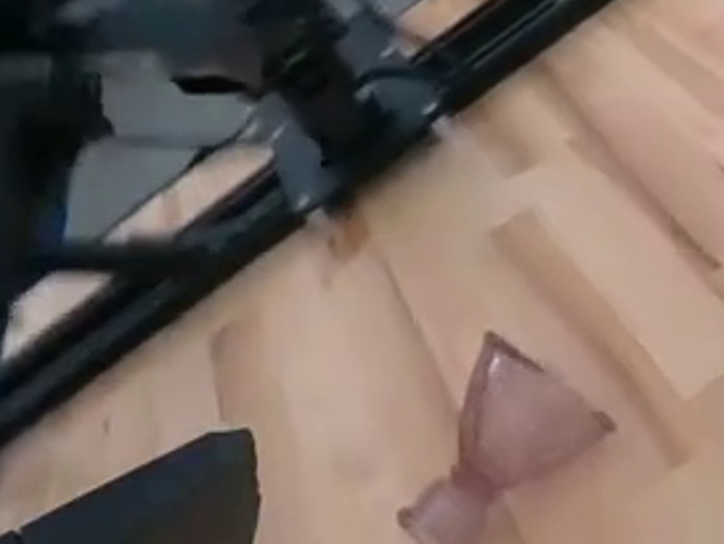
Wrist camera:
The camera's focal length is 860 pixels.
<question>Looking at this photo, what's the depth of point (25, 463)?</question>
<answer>653 millimeters</answer>
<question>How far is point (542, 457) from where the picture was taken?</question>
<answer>387 millimeters</answer>
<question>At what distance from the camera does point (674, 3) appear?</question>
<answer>546 millimeters</answer>
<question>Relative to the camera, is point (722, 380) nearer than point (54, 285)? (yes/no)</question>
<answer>Yes</answer>
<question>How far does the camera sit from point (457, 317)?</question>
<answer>481 millimeters</answer>
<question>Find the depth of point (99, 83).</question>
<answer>295 millimeters</answer>
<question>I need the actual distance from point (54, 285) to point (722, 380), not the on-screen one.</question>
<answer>611 millimeters</answer>
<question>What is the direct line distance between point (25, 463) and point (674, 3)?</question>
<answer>552 millimeters</answer>
